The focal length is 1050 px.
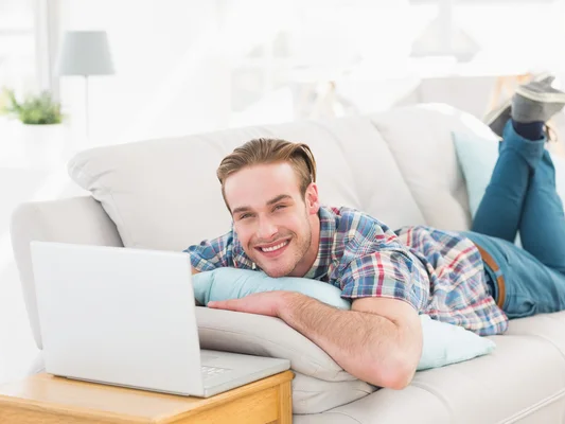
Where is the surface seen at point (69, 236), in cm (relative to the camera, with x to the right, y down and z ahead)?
(-49, 6, 240)

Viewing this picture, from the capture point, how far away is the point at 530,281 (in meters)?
3.04

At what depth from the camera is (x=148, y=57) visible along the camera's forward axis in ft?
21.3

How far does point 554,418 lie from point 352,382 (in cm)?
72

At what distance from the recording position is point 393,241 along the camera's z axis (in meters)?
2.31

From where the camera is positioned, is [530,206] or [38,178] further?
[38,178]

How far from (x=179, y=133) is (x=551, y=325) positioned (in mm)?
4230

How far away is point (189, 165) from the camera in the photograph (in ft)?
8.90

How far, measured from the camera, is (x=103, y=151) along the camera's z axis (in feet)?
8.54

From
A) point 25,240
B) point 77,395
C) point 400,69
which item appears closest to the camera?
point 77,395

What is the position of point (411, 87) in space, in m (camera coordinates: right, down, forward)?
(0.69, -0.66, 5.55)

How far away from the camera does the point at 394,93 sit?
5.54 m

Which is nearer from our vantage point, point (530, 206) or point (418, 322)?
point (418, 322)

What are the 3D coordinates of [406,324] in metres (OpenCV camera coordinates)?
(0.24, 0.22, 2.06)

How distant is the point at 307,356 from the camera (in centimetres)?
198

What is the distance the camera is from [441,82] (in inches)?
185

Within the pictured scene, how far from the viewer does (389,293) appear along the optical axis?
2131mm

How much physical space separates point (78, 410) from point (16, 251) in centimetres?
69

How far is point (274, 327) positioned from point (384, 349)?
0.22 metres

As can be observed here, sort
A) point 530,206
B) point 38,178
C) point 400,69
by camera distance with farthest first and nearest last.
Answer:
1. point 400,69
2. point 38,178
3. point 530,206

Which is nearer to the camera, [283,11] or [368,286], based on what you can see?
[368,286]

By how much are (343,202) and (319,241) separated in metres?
0.78

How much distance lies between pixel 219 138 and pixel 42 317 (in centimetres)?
101
